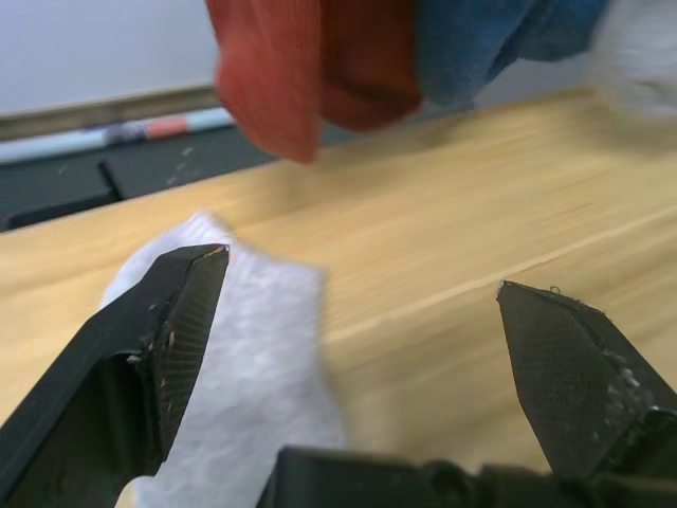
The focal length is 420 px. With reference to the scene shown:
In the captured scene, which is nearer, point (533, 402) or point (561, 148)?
point (533, 402)

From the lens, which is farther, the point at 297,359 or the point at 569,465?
the point at 297,359

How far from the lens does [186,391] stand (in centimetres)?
7.8

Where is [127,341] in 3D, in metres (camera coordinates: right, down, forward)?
(-0.031, 0.013, 0.061)

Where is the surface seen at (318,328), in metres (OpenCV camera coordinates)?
(-0.007, 0.033, 0.181)

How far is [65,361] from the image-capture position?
60 mm

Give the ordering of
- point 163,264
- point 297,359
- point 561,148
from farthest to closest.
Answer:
1. point 561,148
2. point 297,359
3. point 163,264

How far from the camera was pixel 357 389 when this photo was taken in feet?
0.55

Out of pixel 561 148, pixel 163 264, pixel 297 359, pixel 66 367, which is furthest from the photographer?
pixel 561 148

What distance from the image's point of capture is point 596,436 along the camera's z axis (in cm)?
7.0

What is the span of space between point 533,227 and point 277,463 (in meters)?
0.20

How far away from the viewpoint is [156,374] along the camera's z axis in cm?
6.3

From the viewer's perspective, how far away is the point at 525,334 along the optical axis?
9.5 cm

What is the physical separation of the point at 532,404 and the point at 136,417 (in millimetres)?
78

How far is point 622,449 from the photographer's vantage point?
0.213 feet

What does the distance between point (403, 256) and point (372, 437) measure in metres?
0.09

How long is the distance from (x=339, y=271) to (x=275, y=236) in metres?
0.04

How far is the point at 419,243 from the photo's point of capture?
208 mm

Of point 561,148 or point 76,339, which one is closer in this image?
point 76,339

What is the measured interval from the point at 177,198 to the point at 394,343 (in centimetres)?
13.8

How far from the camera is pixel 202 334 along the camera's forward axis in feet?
0.28

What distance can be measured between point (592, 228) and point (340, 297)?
13.9 centimetres

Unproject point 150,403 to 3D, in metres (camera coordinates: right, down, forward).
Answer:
(-0.029, 0.024, 0.065)
